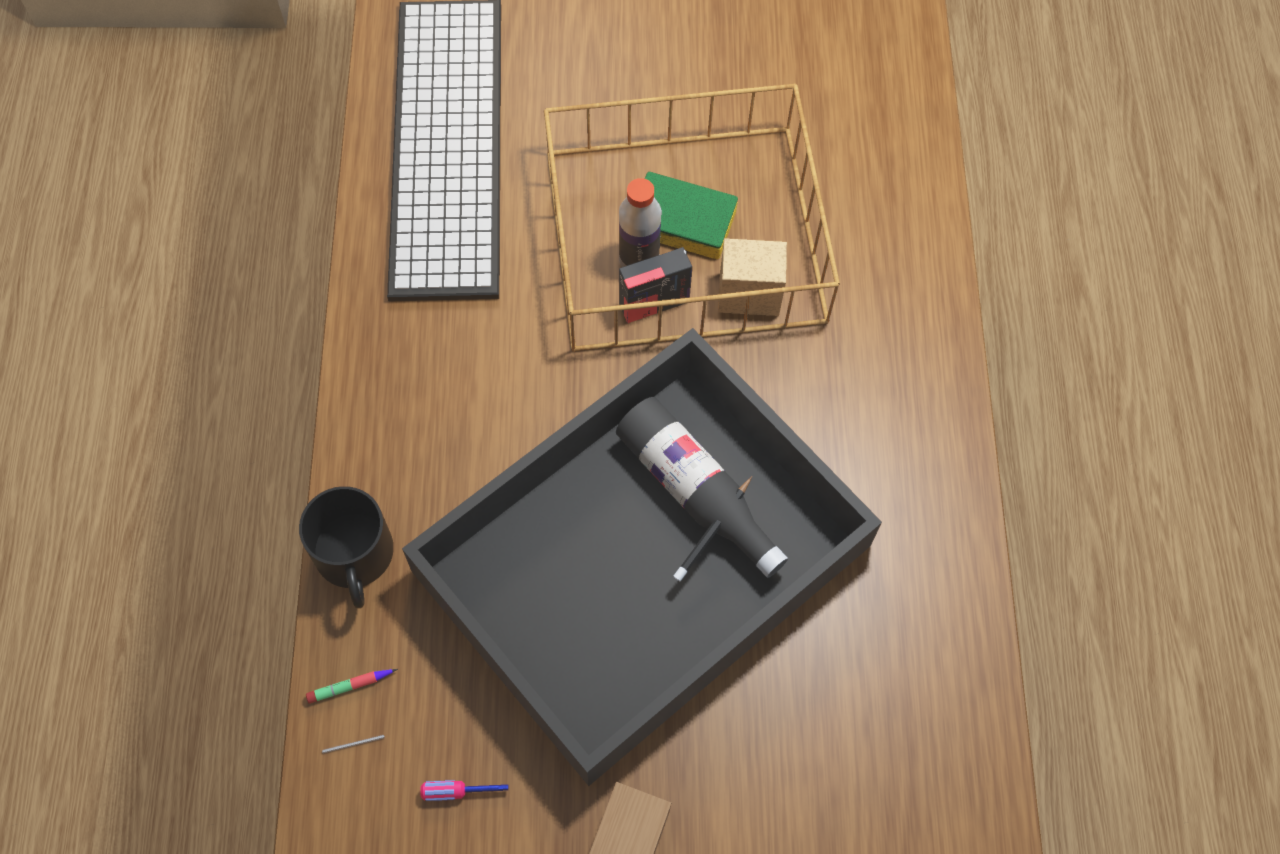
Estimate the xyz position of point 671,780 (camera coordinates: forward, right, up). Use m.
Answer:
(1.475, 0.032, -0.360)

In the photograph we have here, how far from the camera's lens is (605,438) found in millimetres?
1626

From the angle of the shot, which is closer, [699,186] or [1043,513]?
[699,186]

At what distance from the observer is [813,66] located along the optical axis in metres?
1.845

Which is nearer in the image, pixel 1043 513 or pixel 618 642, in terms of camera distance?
pixel 618 642

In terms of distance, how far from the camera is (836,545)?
1.578m

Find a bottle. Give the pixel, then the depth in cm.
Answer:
[639,223], 161.7 cm

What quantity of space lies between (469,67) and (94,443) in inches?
42.96

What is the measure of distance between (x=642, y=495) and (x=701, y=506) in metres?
0.086

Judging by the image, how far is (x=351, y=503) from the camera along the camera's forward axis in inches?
61.26

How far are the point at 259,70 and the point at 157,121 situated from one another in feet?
0.713

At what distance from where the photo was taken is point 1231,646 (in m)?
2.360

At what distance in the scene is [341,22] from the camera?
285.5 centimetres

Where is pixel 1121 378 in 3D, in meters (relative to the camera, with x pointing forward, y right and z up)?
(2.556, 0.850, 0.086)

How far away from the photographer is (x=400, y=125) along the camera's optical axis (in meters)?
1.783

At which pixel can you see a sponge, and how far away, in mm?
[693, 215], 1714 mm

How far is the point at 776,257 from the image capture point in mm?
1637

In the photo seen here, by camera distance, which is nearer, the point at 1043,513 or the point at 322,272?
the point at 1043,513

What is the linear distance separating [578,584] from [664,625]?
10.3 centimetres
